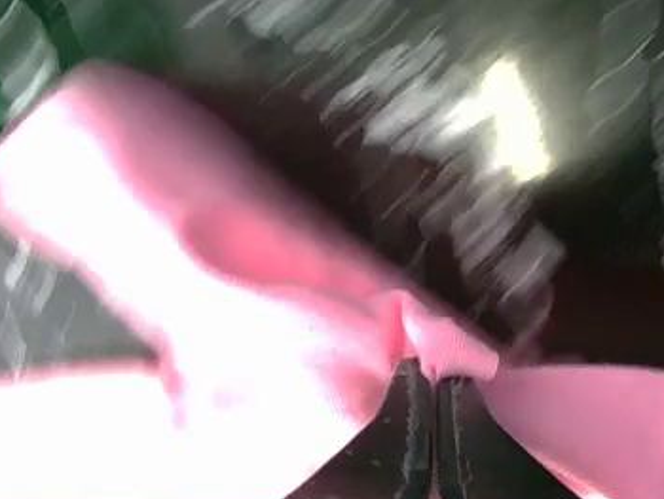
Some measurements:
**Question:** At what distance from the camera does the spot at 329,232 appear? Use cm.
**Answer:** Roughly 18.0 cm

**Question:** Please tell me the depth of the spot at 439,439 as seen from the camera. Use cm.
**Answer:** Roughly 10.1 cm

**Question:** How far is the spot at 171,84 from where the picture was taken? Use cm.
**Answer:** Roughly 18.9 cm

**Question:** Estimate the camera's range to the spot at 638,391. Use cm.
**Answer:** Roughly 13.7 cm

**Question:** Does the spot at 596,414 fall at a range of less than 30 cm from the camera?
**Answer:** Yes

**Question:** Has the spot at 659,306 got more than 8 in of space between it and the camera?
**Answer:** No

